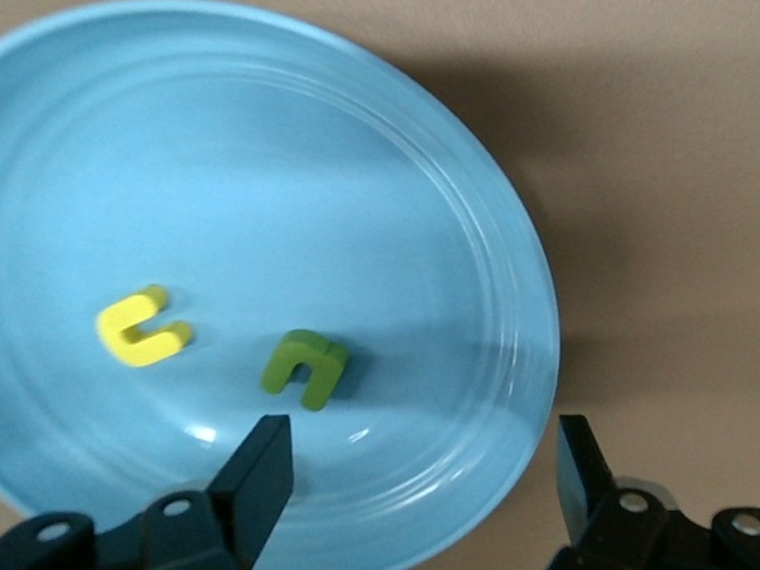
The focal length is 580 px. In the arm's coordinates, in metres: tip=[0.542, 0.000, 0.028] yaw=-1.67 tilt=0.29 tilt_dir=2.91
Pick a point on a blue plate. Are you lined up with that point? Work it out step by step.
Blue plate: pixel (212, 151)
Going straight down, the gripper lands at: (432, 377)
Offset right in the picture ≈ -0.062 m
Offset up in the picture ≈ 0.076 m
Picture right, in the arm's axes = (cos(yaw), sin(yaw)) = (cos(-1.67), sin(-1.67)) = (-0.099, -0.995)
Picture up, in the arm's axes = (-sin(yaw), cos(yaw)) = (0.995, -0.099)
Move = offset right × picture right + offset up × picture up = -0.062 × (-0.099, -0.995) + 0.076 × (0.995, -0.099) = (0.082, 0.054) m
New position = tip + move = (0.542, 0.000) + (0.082, 0.054) = (0.624, 0.054) m
Distance to move = √(0.082² + 0.054²) = 0.098 m
Lined up (within 0.02 m)? 0.098 ≥ 0.02, so no
